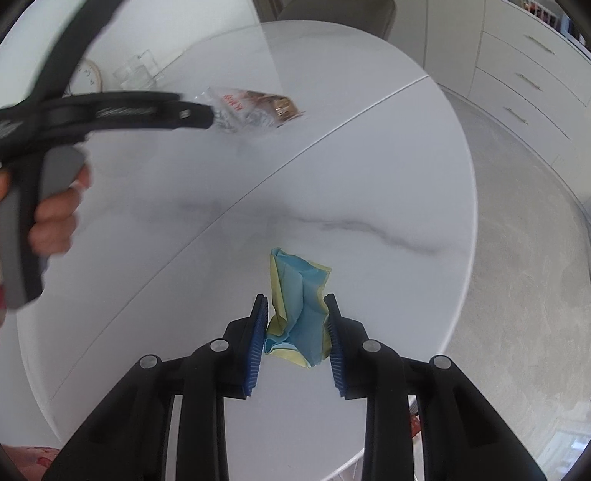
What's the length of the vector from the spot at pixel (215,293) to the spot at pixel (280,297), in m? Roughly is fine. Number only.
0.10
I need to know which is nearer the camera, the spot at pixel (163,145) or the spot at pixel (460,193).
spot at pixel (460,193)
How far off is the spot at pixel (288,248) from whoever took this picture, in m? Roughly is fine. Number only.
0.19
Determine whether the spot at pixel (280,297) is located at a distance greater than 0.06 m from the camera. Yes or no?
yes
